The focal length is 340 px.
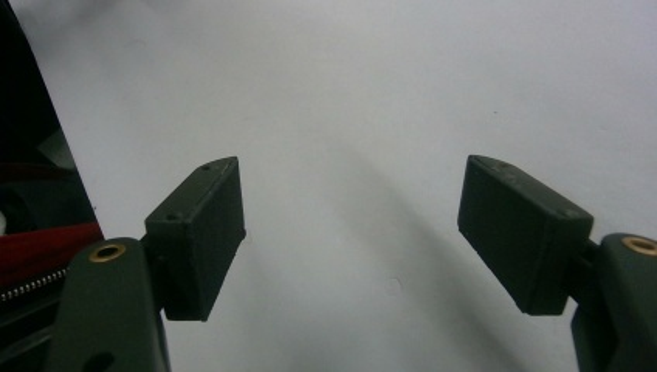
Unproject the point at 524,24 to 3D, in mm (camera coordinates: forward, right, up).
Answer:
(169, 99, 82)

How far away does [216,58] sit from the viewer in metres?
0.228

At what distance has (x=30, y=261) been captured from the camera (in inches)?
7.49

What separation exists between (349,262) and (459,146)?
7.1 cm

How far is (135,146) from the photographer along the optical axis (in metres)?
0.212

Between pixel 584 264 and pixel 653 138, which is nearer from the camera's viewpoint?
pixel 584 264

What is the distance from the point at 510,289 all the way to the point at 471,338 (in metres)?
0.044

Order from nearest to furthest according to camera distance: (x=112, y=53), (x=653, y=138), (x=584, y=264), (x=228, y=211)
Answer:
(x=584, y=264)
(x=228, y=211)
(x=653, y=138)
(x=112, y=53)

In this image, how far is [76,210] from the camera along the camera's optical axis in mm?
251

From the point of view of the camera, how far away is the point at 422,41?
0.183 metres

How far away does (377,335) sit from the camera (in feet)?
0.410

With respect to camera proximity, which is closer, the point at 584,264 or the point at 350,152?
the point at 584,264

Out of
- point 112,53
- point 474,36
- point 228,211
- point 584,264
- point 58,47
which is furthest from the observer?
point 58,47

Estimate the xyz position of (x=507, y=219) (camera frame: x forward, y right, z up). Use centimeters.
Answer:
(8.2, 4.4, -0.8)

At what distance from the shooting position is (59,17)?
326 mm

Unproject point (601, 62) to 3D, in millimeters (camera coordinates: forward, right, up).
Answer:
(148, 121, 54)

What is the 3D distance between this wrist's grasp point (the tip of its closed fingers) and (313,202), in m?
0.048

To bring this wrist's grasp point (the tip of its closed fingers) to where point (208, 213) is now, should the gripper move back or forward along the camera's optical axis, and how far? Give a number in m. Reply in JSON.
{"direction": "back", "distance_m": 0.035}

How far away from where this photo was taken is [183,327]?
14.9 cm

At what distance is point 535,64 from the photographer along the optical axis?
15.7cm

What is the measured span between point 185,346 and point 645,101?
216 millimetres

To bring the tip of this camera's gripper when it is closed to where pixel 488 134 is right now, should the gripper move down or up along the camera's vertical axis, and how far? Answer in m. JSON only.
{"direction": "up", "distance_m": 0.029}

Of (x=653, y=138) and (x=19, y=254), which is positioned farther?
(x=19, y=254)

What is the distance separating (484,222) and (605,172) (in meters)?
0.074

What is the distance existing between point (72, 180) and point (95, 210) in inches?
4.15

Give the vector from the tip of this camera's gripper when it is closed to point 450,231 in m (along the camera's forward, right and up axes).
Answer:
(0.022, 0.040, -0.012)

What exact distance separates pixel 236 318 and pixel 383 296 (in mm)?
64
